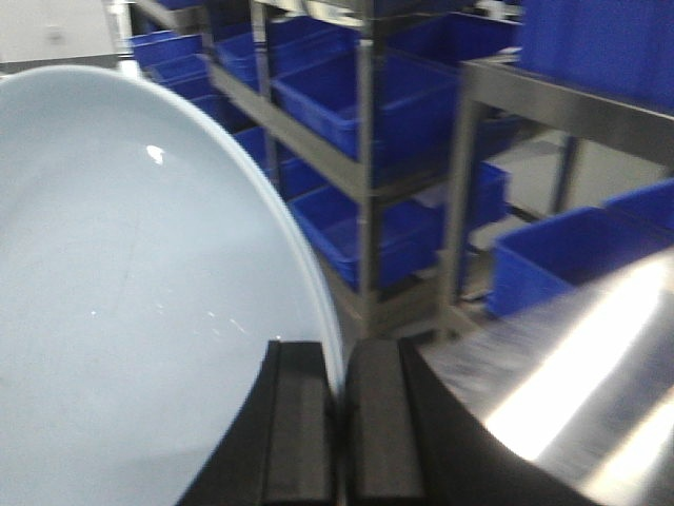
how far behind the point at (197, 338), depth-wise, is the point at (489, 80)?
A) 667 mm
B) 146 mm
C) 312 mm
A) 667 mm
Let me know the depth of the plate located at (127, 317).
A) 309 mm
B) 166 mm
B) 166 mm
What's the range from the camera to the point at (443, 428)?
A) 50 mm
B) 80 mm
B) 80 mm
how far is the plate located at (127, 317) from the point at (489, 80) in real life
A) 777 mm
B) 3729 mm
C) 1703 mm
A) 777 mm
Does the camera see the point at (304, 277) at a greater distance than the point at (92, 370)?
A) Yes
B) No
B) No
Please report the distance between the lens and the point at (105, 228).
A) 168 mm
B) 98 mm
A) 168 mm
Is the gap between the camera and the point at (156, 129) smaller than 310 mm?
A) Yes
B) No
A) Yes
